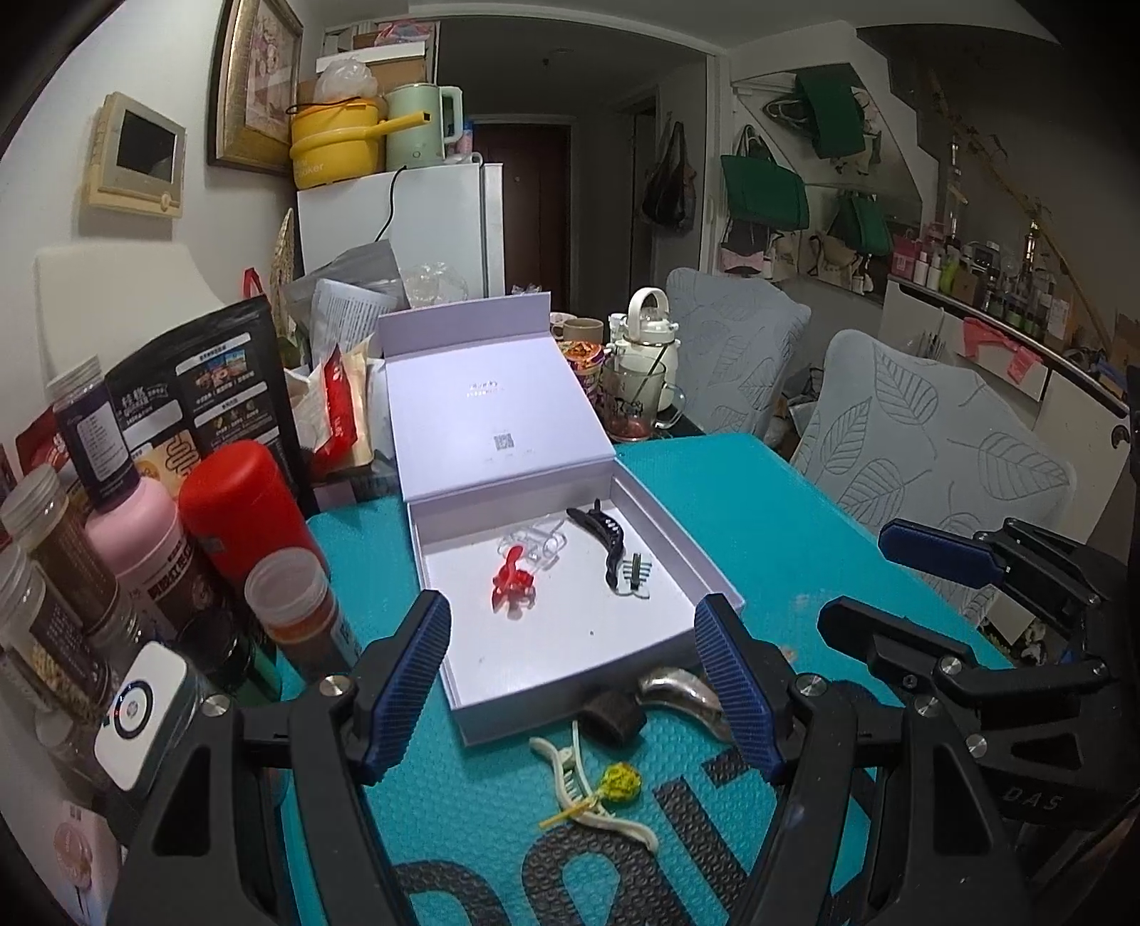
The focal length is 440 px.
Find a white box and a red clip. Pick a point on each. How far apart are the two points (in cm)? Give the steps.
White box: pixel (500, 439), depth ≈ 44.8 cm
Red clip: pixel (512, 583), depth ≈ 36.1 cm
Offset across the image ≈ 13.2 cm
Depth offset = 44.8 − 36.1 = 8.7 cm
Straight-line distance = √(offset across the image² + depth offset²) = √(13.2² + 8.7²) = 15.8 cm
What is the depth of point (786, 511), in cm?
46.6
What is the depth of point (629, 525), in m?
0.452
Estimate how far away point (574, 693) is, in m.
0.265
